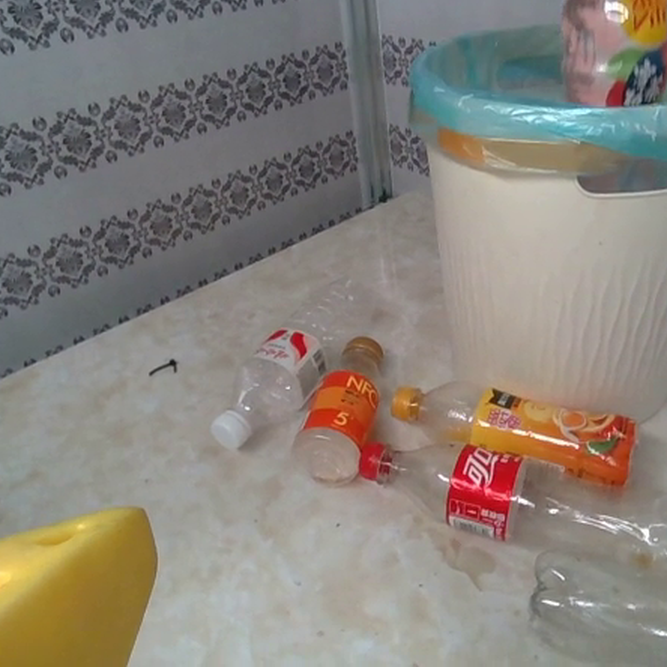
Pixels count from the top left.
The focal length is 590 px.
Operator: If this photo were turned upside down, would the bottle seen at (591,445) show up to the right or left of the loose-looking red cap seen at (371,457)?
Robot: left
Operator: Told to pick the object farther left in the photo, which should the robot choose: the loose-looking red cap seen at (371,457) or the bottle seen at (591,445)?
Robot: the loose-looking red cap
